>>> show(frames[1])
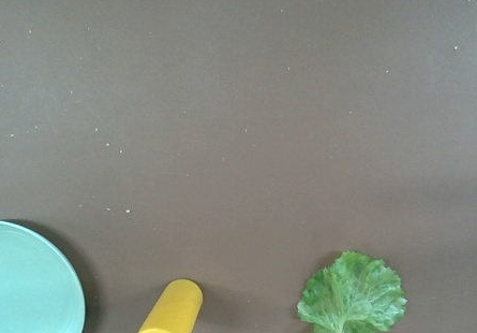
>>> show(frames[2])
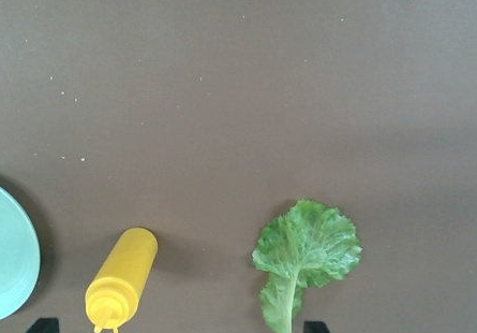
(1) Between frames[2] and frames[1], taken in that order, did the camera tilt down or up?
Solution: up
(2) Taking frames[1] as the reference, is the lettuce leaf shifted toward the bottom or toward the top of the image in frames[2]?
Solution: toward the top
